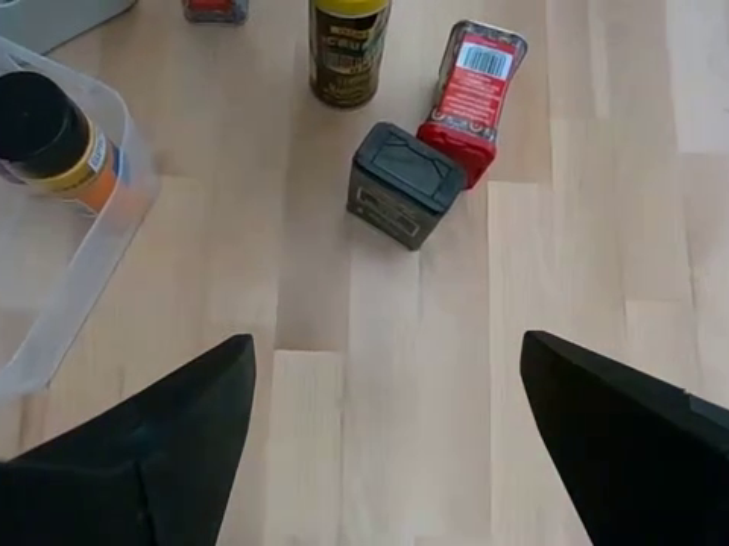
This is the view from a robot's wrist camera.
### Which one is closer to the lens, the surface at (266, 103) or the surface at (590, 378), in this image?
The surface at (590, 378) is nearer the lens.

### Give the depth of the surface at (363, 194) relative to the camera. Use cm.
Estimated at 29.6 centimetres.

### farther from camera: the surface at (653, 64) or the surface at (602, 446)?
The surface at (653, 64) is further away.

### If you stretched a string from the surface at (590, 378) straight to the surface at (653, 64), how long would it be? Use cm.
Estimated: 39.1 centimetres.

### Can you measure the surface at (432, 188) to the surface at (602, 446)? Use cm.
Best guess: 19.4 centimetres.

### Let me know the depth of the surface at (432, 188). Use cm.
Its depth is about 26.1 centimetres.

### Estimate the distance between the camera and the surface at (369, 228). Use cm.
The camera is 33.9 centimetres from the surface at (369, 228).

